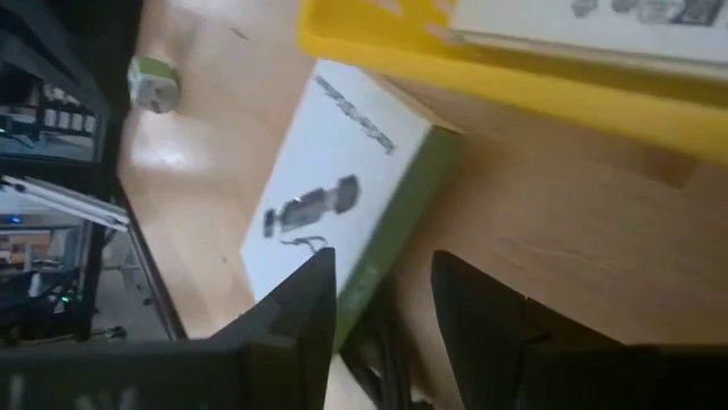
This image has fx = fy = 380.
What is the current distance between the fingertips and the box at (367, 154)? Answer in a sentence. From the fingertips, the distance to the box at (367, 154) comes to 39mm.
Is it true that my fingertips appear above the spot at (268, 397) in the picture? Yes.
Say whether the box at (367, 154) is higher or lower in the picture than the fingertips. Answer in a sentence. The box at (367, 154) is higher in the picture.
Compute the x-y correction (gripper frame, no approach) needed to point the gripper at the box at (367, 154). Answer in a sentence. It's 9mm to the left and 28mm up in the gripper's frame.
